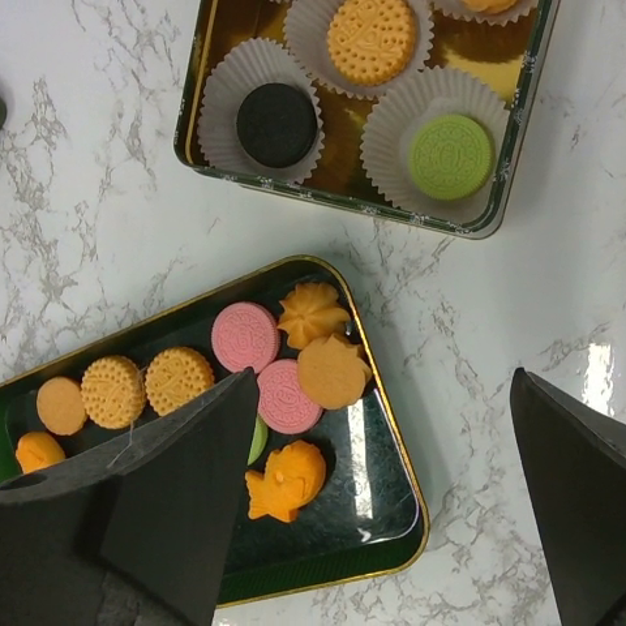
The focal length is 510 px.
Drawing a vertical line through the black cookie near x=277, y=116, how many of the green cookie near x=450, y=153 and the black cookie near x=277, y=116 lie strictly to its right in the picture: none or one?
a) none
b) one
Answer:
b) one
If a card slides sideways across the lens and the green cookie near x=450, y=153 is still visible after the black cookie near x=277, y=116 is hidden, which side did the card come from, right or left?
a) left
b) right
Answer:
a) left
